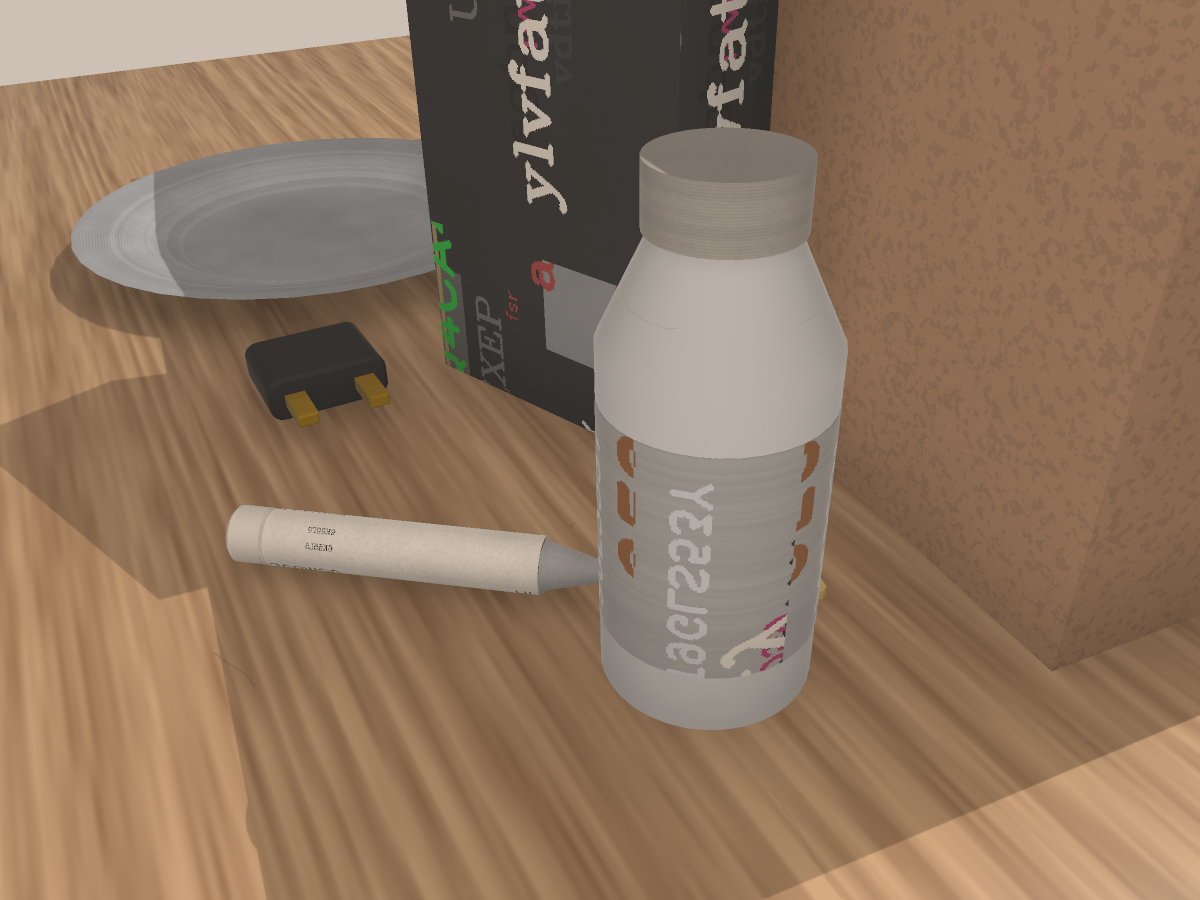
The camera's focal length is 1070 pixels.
**Distance of the charger at pixel (x=317, y=372) from the lens?**
13.0 inches.

**Distance of the bottle at pixel (x=716, y=432) from the lens?**
7.2 inches.

**Distance of the plate at pixel (x=267, y=222) from the lens?**
18.3 inches.

**Distance of the marker at pixel (x=406, y=550) from the lens?**
10.1 inches.

**Distance of the spot at pixel (x=723, y=714) from the lens?**
8.7 inches.

**Distance of the spot at pixel (x=428, y=121) from the lens?**
12.3 inches.

**From the camera's point of view, is the spot at pixel (x=279, y=73) or the spot at pixel (x=377, y=786) farther away?**
The spot at pixel (x=279, y=73).

**Give me the depth of the spot at pixel (x=305, y=230).**
17.9 inches.

